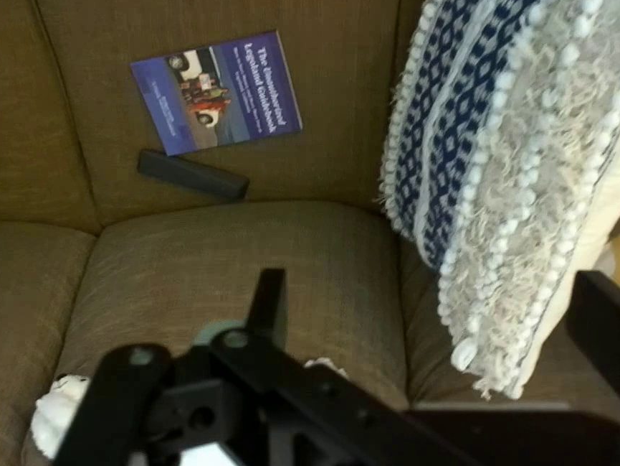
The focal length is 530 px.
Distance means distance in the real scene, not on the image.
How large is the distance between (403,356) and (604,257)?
1.093 ft

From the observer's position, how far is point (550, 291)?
48.6cm

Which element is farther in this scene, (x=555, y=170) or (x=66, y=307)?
(x=66, y=307)

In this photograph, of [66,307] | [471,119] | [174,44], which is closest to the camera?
[471,119]

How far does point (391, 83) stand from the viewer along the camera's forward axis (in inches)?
31.98

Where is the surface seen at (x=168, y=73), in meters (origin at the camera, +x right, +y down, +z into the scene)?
(-0.215, -0.243, 0.810)

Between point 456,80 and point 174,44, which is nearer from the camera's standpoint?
point 456,80

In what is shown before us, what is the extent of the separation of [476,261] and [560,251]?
0.284 feet

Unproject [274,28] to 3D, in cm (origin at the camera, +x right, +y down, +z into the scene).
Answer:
(-5.1, -30.1, 77.6)

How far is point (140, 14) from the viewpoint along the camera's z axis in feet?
2.529

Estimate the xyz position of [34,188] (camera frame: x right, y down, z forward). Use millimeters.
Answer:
(-475, -77, 923)

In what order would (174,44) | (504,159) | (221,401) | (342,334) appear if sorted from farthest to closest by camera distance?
(174,44)
(342,334)
(504,159)
(221,401)

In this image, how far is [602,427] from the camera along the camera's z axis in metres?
0.089

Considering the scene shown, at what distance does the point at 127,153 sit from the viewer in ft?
2.910

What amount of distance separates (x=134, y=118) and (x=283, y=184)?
0.857 feet

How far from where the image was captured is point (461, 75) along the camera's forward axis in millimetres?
565

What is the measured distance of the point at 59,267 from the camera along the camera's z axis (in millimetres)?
893

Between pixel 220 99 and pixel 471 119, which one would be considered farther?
pixel 220 99

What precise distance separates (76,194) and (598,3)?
0.832 m

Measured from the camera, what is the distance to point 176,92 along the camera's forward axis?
2.706ft

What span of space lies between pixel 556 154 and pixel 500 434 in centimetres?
41.3

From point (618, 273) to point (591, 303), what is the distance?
0.483m

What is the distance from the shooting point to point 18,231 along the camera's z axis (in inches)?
36.67
